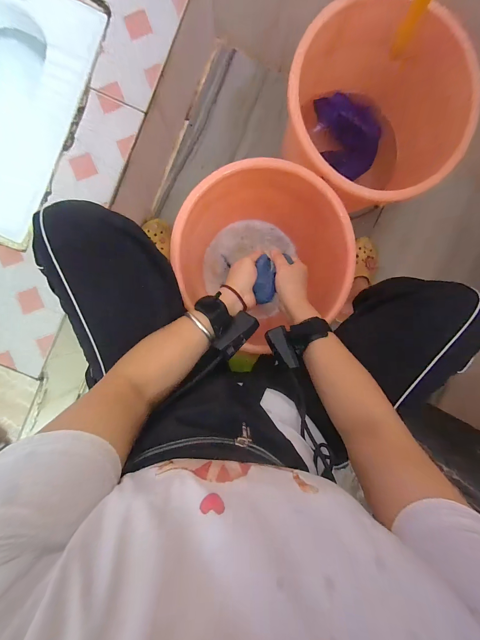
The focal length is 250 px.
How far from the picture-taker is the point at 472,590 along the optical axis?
15.2 cm

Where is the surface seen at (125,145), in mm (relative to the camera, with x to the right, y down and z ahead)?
(-231, -353, 516)

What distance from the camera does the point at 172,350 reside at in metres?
0.331

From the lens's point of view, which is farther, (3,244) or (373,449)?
(3,244)

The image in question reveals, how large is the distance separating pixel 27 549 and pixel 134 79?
71.8 centimetres

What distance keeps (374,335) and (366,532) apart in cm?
29.7

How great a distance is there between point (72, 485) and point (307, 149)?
0.523m

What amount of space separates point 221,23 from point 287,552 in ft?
3.498

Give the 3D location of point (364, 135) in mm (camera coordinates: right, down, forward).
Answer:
(286, -426, 587)

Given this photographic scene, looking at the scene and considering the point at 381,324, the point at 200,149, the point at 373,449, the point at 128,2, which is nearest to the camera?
the point at 373,449

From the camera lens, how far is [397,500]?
235 mm

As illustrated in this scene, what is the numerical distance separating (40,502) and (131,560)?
6.4cm

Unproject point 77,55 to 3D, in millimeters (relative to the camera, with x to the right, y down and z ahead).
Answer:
(-336, -547, 526)

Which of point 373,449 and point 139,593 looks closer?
point 139,593

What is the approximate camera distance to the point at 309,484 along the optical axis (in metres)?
0.204

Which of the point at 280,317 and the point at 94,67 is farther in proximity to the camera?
the point at 94,67

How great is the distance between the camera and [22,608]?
0.105 metres

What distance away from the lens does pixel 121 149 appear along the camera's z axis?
1.699 feet

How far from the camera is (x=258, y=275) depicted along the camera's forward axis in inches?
16.91

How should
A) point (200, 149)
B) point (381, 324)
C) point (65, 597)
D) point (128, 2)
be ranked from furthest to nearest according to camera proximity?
point (200, 149) > point (128, 2) > point (381, 324) > point (65, 597)

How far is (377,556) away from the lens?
0.164 meters

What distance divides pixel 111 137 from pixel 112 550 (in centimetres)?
65.1

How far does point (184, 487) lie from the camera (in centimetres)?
17.4
